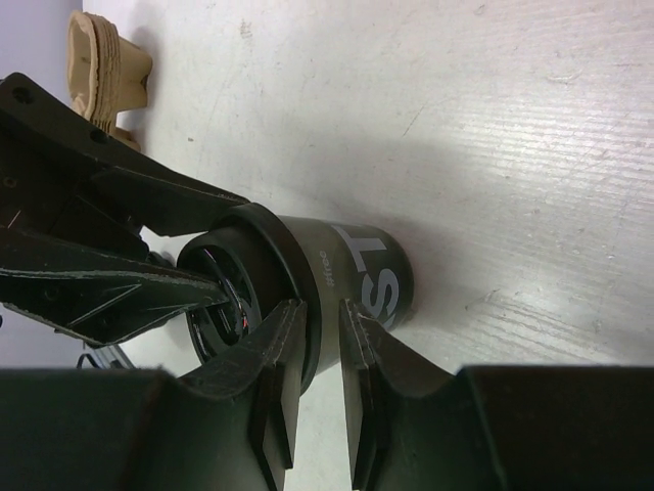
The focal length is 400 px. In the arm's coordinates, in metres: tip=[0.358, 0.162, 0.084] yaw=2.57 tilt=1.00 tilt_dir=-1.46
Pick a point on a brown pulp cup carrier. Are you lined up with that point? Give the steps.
Brown pulp cup carrier: at (109, 69)
Spot straight below the gripper: (324, 292)
Gap right in the picture ≈ -0.364 m
Gap up in the picture ≈ 0.156 m
Picture right, in the arm's axes = (cos(yaw), sin(yaw)) = (cos(2.57), sin(2.57)) = (-0.841, 0.541)
Picture up, in the arm's axes = (-sin(yaw), cos(yaw)) = (-0.541, -0.841)
Move = gap right * picture right + gap up * picture up = -0.364 * (-0.841, 0.541) + 0.156 * (-0.541, -0.841) = (0.222, -0.328) m
Goal = tip + move = (0.358, 0.162) + (0.222, -0.328) = (0.580, -0.166) m
Length of the move = sqrt(0.222^2 + (-0.328)^2) = 0.396 m
Lined up (within 0.02 m)? 0.396 >= 0.02, so no
